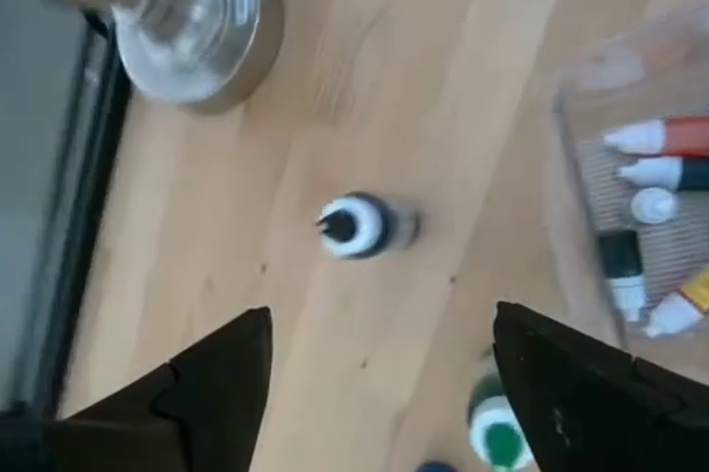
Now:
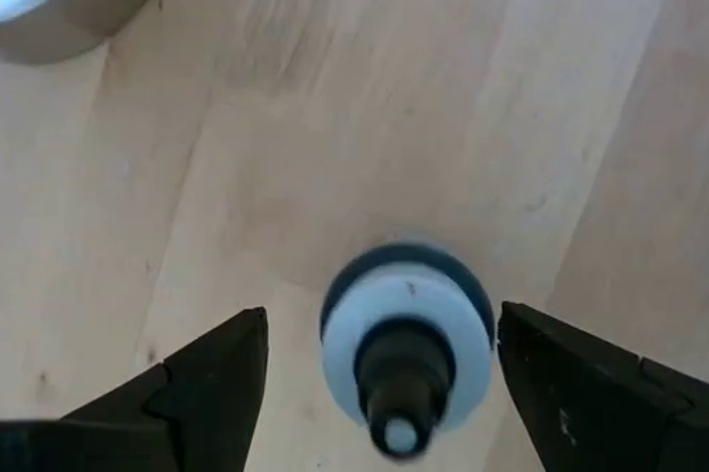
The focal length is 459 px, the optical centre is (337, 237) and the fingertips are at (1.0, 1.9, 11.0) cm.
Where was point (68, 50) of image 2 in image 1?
[224, 108]
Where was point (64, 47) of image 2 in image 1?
[222, 107]
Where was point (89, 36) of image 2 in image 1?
[235, 100]
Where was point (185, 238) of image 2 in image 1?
[281, 204]
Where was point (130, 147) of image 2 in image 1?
[254, 159]
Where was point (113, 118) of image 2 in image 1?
[247, 146]
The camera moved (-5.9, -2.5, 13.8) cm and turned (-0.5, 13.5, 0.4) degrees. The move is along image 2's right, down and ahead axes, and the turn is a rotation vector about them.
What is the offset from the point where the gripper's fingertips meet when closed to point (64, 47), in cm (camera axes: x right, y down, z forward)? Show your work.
In image 1: (222, 107)
Lens distortion: too large to triangulate
Estimated depth ≈ 17.4 cm
Right of the camera ≈ -10.5 cm
Down from the camera ≈ -7.3 cm
Offset = (right, down, depth) - fingertips = (-10.5, -7.3, 17.4) - (1.0, 1.9, 11.0) = (-11.5, -9.2, 6.4) cm
Would the fingertips close on that exact spot? no
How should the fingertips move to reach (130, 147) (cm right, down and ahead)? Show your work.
In image 1: (254, 159)
Lens distortion: small
Corrected for the turn = (254, 159) rotated by (0.5, -13.5, -0.4) degrees = (134, 150)
Disparity in x = 134 - 130 = 4 px, too small to triangulate
Estimated depth ≈ 18.0 cm
Right of the camera = (x - centre x) × depth / focal length = (130 - 337) × 18.0 / 459 = -8.1 cm
Down from the camera = (y - centre y) × depth / focal length = (147 - 237) × 18.0 / 459 = -3.5 cm
Offset = (right, down, depth) - fingertips = (-8.1, -3.5, 18.0) - (1.0, 1.9, 11.0) = (-9.1, -5.4, 7.0) cm
Would the fingertips close on that exact spot? no
